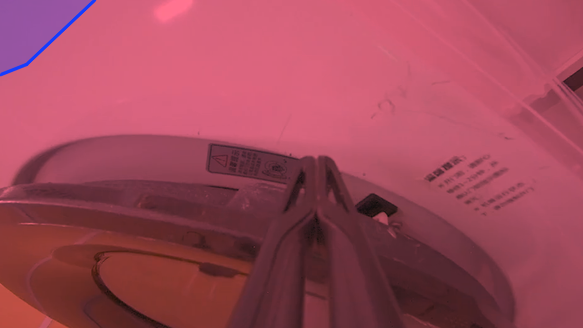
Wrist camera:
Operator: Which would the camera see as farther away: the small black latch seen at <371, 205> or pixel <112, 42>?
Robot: small black latch seen at <371, 205>
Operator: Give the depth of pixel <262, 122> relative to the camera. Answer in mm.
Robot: 137
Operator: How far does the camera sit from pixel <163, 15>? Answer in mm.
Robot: 111
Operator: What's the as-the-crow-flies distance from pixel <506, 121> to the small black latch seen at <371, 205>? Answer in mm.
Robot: 71
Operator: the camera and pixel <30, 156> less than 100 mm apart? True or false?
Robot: false
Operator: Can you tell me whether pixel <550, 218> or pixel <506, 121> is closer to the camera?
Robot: pixel <506, 121>
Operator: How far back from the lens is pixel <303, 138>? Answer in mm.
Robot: 139
